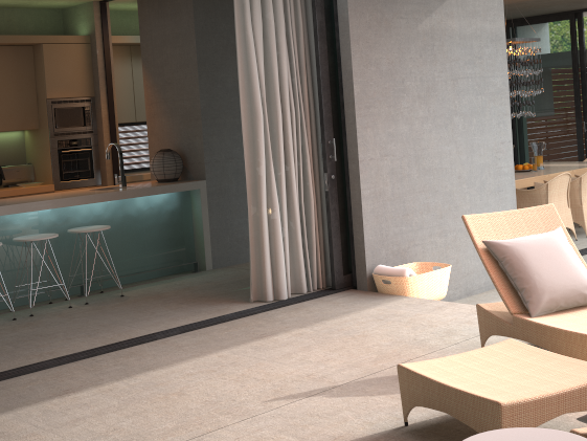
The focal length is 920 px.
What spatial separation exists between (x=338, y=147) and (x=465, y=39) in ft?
5.90

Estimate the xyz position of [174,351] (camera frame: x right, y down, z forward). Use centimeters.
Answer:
(-79, 87, 630)

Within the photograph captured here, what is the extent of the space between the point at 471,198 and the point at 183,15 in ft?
11.1

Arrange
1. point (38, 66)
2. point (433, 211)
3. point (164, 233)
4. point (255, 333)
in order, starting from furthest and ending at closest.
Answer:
point (38, 66)
point (164, 233)
point (433, 211)
point (255, 333)

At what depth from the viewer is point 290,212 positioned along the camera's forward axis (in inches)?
303

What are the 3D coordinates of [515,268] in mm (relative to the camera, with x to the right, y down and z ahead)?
(1298, 279, 5418)

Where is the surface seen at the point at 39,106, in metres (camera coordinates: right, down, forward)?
(-2.87, -1.29, 10.47)

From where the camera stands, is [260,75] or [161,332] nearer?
[161,332]

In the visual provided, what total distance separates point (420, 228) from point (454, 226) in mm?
487

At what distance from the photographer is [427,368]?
14.5 feet

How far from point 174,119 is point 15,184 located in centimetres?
229

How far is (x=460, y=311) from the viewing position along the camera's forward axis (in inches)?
267

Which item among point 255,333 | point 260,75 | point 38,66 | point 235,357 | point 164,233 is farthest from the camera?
point 38,66

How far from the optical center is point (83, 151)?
10654 mm

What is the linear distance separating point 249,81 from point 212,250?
8.17ft

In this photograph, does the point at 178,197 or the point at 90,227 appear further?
the point at 178,197

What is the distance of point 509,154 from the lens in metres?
9.06

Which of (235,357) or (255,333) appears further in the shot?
(255,333)

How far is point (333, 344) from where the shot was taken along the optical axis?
20.2ft

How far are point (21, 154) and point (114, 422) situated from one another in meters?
6.55

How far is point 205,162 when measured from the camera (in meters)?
9.28

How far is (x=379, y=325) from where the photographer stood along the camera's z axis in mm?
6573

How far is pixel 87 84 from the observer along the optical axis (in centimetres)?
1063
